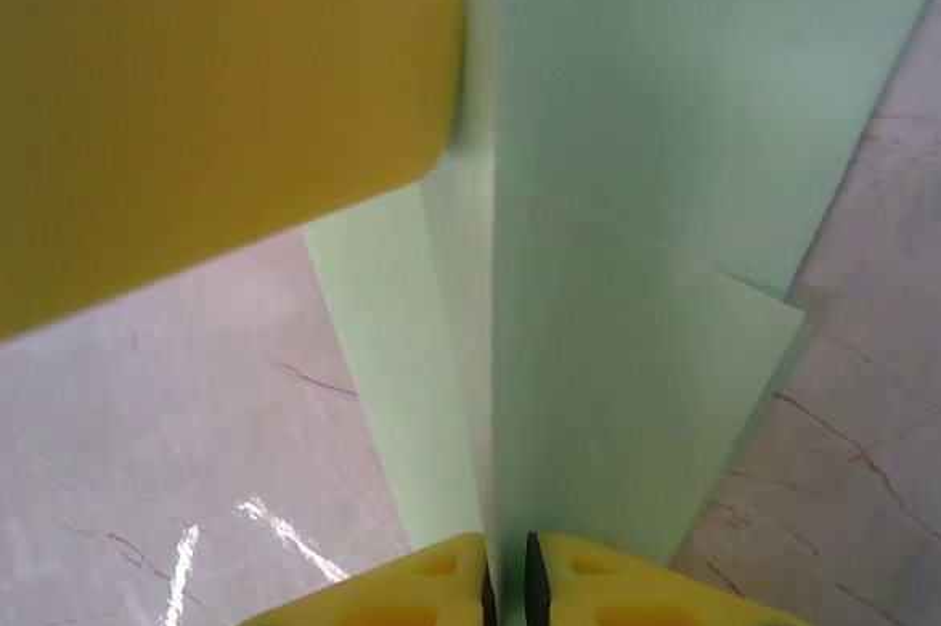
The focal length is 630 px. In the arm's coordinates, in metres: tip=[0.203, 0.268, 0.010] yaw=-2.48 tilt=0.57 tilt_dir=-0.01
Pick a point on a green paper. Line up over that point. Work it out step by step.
Green paper: pixel (691, 82)
Where the gripper would land: (522, 558)
Offset right in the image ≈ 0.025 m
Offset up in the image ≈ 0.066 m
Image right, in the arm's axes = (cos(yaw), sin(yaw)) = (cos(-2.48), sin(-2.48)) = (-0.789, -0.614)
Image up, in the arm's axes = (-sin(yaw), cos(yaw)) = (0.614, -0.789)
Move = offset right * image right + offset up * image up = 0.025 * (-0.789, -0.614) + 0.066 * (0.614, -0.789) = (0.021, -0.067) m
New position = tip + move = (0.203, 0.268) + (0.021, -0.067) = (0.224, 0.201) m
Distance to move = sqrt(0.021^2 + (-0.067)^2) = 0.070 m
Lined up before the move (within 0.02 m)? 0.070 >= 0.02, so no
